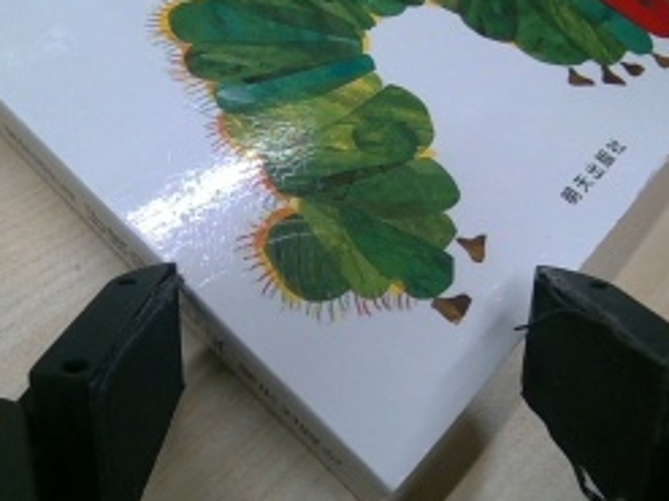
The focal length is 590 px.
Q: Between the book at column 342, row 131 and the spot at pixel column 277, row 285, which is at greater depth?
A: I'd go with the book at column 342, row 131.
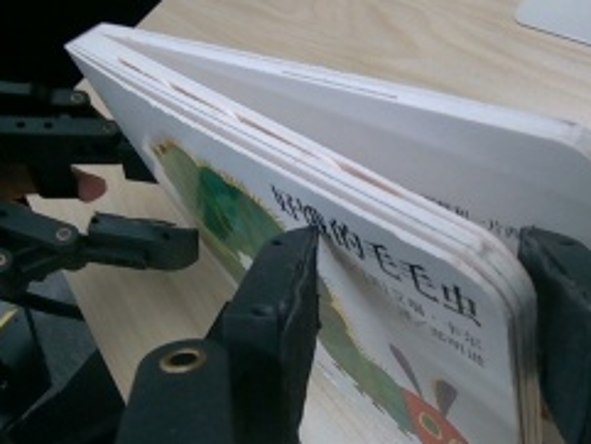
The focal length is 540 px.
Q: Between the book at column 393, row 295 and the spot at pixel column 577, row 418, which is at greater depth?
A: I'd go with the book at column 393, row 295.
